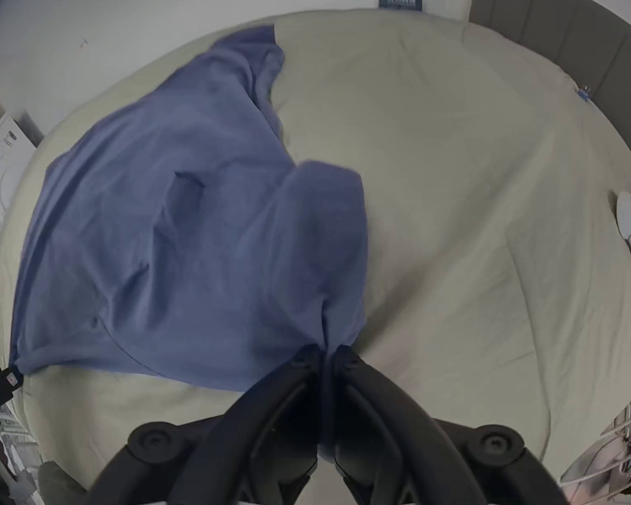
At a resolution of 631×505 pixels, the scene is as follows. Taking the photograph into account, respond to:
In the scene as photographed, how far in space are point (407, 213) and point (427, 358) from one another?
0.101 metres

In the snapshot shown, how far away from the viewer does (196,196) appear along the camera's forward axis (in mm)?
181

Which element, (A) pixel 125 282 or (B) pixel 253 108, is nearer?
(A) pixel 125 282

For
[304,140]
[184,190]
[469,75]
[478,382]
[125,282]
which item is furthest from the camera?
[469,75]

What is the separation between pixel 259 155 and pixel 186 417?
0.208 metres

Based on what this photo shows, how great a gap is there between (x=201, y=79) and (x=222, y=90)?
0.089m

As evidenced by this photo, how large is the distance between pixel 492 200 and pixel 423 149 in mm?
76

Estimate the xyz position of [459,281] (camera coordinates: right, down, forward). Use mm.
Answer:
(97, 20, 139)

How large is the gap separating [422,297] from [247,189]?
0.147 meters

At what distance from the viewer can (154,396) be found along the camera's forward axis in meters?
0.127

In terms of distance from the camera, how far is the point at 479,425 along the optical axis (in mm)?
100

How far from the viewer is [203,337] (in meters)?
0.139

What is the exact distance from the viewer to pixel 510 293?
13.0 cm

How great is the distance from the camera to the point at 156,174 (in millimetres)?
197

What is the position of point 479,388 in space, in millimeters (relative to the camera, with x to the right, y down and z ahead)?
(103, 89, 111)

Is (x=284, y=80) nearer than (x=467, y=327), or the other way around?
(x=467, y=327)

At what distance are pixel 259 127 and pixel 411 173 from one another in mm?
138

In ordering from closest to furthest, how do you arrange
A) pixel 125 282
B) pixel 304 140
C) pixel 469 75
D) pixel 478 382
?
pixel 478 382 → pixel 125 282 → pixel 304 140 → pixel 469 75

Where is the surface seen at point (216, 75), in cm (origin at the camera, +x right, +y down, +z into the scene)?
(-13.5, -22.9, 23.5)

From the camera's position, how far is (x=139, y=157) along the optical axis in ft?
0.702

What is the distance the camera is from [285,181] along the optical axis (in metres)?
0.166

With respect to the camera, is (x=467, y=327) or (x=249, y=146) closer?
(x=467, y=327)

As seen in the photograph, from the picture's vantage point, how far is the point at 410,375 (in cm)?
12.2
